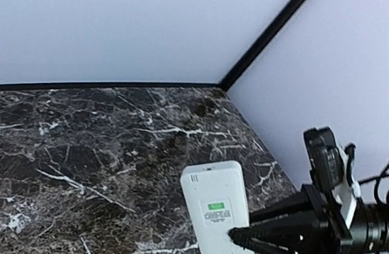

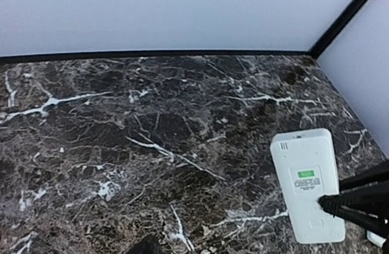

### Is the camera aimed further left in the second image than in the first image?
Yes.

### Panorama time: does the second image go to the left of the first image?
Yes.

